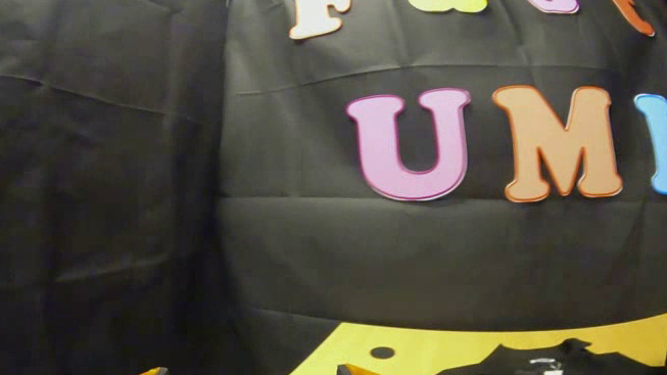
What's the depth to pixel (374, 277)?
approximately 0.823 m
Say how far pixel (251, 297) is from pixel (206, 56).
approximately 0.949 m
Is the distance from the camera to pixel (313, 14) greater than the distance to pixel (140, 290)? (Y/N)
Y
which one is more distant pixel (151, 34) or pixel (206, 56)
pixel (206, 56)
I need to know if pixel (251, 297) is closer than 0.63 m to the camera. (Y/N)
N
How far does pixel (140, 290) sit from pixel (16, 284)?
approximately 0.316 m
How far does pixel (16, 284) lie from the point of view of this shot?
approximately 0.313 m
